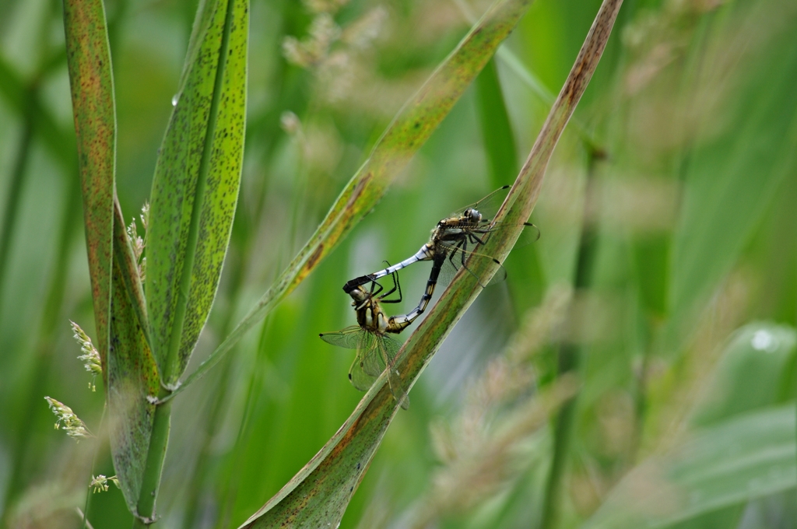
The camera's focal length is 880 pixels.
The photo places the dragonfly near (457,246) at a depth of 29.6 centimetres.
